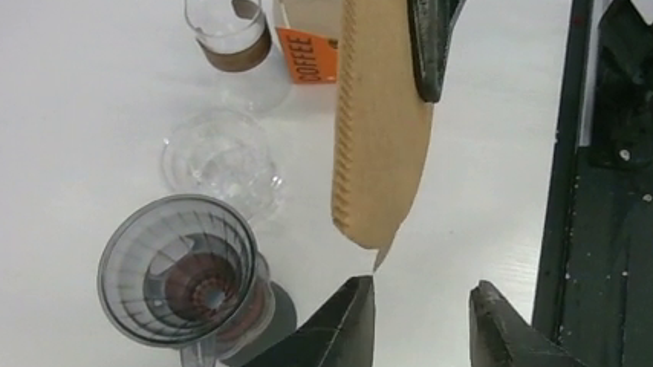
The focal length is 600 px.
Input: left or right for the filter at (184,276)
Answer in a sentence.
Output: I'd say left.
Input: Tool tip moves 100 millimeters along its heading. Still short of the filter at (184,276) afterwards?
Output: yes
